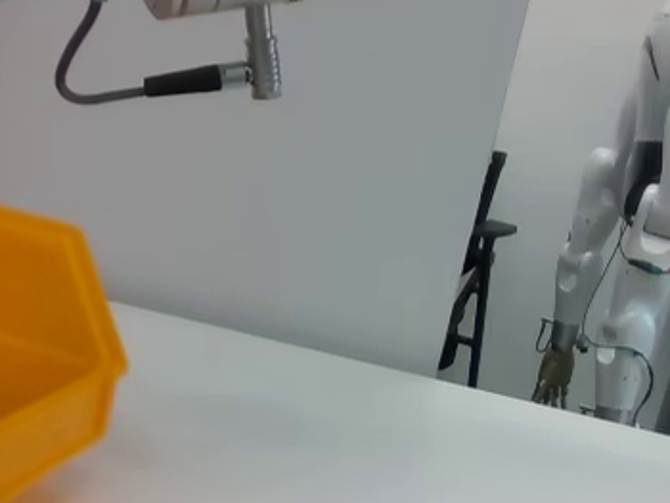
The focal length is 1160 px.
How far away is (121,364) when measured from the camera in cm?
56.3

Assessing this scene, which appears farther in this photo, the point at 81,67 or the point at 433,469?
the point at 81,67

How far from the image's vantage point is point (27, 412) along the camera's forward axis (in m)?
0.478

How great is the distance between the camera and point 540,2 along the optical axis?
2691 millimetres

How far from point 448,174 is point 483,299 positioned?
176.7cm

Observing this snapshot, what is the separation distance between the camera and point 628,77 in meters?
2.684

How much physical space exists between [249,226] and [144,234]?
0.278ft

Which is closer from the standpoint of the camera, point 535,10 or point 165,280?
point 165,280

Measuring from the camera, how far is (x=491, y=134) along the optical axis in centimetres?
86.1

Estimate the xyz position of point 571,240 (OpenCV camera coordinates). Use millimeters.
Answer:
(496, -24, 2450)

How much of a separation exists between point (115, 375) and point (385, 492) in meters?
0.167

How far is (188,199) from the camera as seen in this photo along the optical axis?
910mm

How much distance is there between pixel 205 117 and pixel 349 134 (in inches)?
4.38

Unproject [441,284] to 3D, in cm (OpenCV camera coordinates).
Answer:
(8.1, 2.5, 88.8)

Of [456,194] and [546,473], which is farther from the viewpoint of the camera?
[456,194]

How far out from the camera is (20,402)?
566 millimetres

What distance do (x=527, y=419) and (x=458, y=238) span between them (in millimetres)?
151

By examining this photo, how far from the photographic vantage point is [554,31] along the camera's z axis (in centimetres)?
269.6

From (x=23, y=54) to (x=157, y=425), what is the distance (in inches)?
14.98

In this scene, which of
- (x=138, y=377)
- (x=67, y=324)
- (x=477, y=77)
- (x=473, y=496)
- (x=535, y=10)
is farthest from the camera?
(x=535, y=10)

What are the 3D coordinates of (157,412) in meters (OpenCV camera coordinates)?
(-0.104, 0.095, 0.684)

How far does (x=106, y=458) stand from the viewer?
60.2cm

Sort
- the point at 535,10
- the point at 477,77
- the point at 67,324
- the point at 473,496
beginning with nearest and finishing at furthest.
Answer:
the point at 67,324 < the point at 473,496 < the point at 477,77 < the point at 535,10
